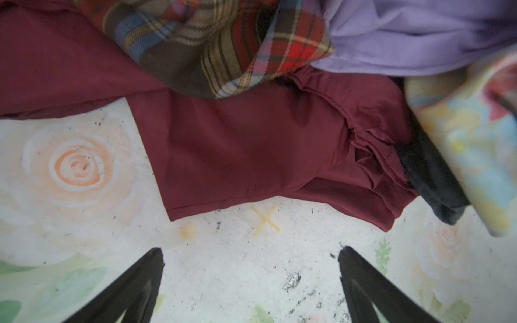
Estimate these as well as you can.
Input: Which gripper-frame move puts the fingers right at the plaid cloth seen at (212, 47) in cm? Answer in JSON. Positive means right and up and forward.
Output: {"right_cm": -2.2, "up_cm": 9.3, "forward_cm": 6.3}
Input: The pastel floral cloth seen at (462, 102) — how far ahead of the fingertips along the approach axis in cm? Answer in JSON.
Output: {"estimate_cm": 3.8}
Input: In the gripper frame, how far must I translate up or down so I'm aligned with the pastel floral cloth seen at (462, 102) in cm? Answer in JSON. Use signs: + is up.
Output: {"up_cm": 6.7}
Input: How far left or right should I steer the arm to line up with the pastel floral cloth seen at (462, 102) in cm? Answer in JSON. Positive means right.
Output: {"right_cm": 11.7}
